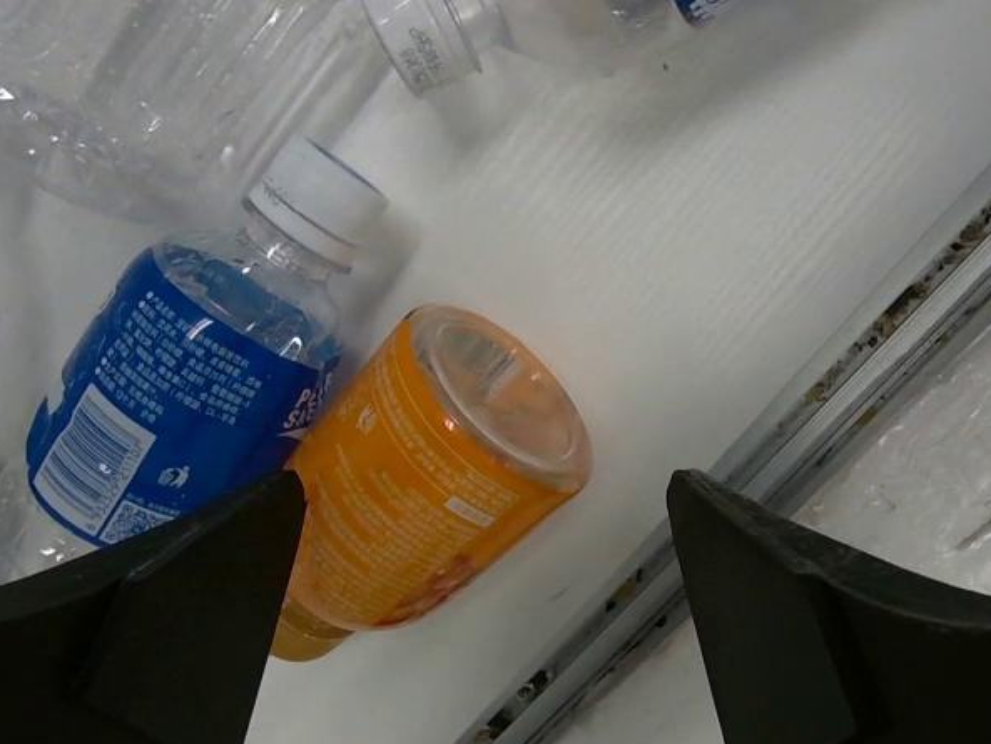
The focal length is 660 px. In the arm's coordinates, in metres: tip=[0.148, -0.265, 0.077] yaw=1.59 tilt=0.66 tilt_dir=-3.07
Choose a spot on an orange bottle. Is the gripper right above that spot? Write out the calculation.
Orange bottle: at (453, 447)
Going straight down, the gripper lands at: (482, 481)
Offset right in the image ≈ -0.006 m
Offset up in the image ≈ 0.010 m
Image right, in the arm's axes = (cos(yaw), sin(yaw)) = (cos(1.59), sin(1.59)) = (-0.019, 1.000)
Image up, in the arm's axes = (-sin(yaw), cos(yaw)) = (-1.000, -0.019)
Move = offset right × image right + offset up × image up = -0.006 × (-0.019, 1.000) + 0.010 × (-1.000, -0.019) = (-0.010, -0.006) m
New position = tip + move = (0.148, -0.265) + (-0.010, -0.006) = (0.138, -0.271) m
Length of the move = √((-0.010)² + (-0.006)²) = 0.012 m
Lined up (within 0.02 m)? 0.012 < 0.02, so yes
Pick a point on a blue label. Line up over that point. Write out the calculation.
Blue label: at (177, 410)
Going straight down, the gripper lands at: (482, 481)
Offset right in the image ≈ -0.074 m
Offset up in the image ≈ 0.015 m
Image right, in the arm's axes = (cos(yaw), sin(yaw)) = (cos(1.59), sin(1.59)) = (-0.019, 1.000)
Image up, in the arm's axes = (-sin(yaw), cos(yaw)) = (-1.000, -0.019)
Move = offset right × image right + offset up × image up = -0.074 × (-0.019, 1.000) + 0.015 × (-1.000, -0.019) = (-0.014, -0.074) m
New position = tip + move = (0.148, -0.265) + (-0.014, -0.074) = (0.134, -0.339) m
Length of the move = √((-0.014)² + (-0.074)²) = 0.075 m
Lined up to begin with (within 0.02 m)? 0.075 ≥ 0.02, so no
